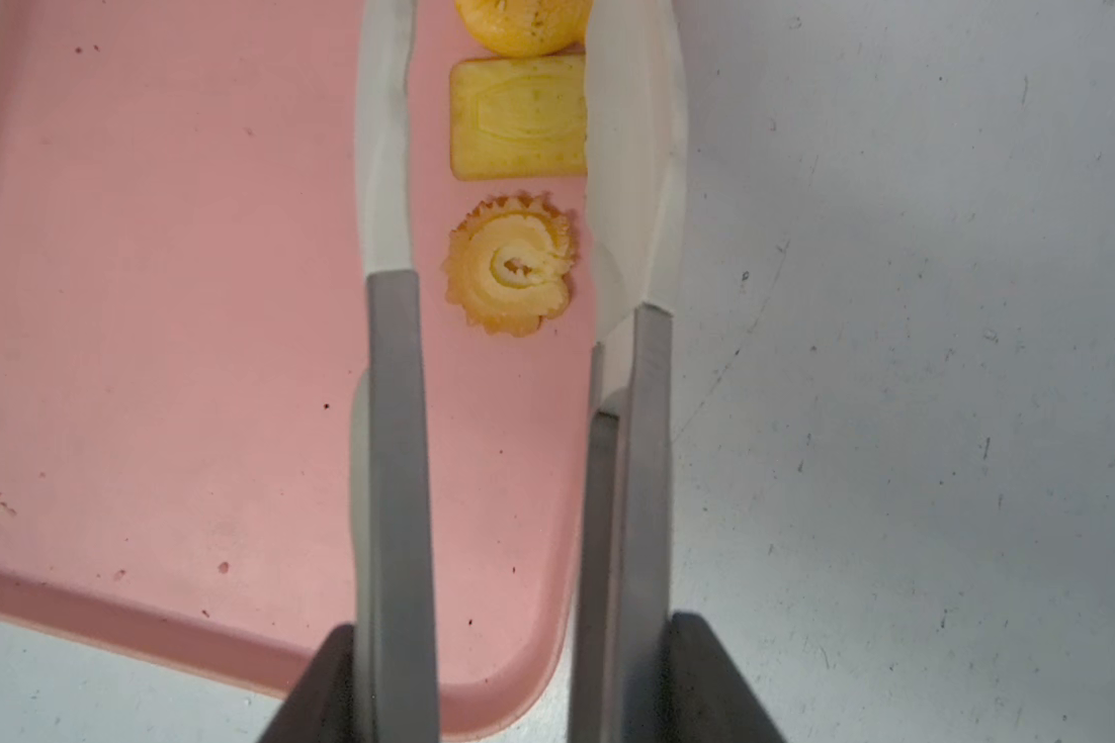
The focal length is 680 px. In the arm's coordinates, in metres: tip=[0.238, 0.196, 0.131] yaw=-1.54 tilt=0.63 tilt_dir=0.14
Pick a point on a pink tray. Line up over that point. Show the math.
Pink tray: pixel (192, 274)
Going straight down, the gripper lands at: (510, 518)
Error right in the image ≈ -0.104 m
Error up in the image ≈ 0.068 m
Image right, in the arm's axes = (cos(yaw), sin(yaw)) = (cos(-1.54), sin(-1.54)) = (0.031, -1.000)
Image up, in the arm's axes = (-sin(yaw), cos(yaw)) = (1.000, 0.031)
Move = error right * image right + error up * image up = -0.104 * (0.031, -1.000) + 0.068 * (1.000, 0.031) = (0.065, 0.106) m
New position = tip + move = (0.238, 0.196) + (0.065, 0.106) = (0.303, 0.302) m
Distance to move = sqrt(0.065^2 + 0.106^2) = 0.124 m
Already lined up (within 0.02 m)? 0.124 >= 0.02, so no
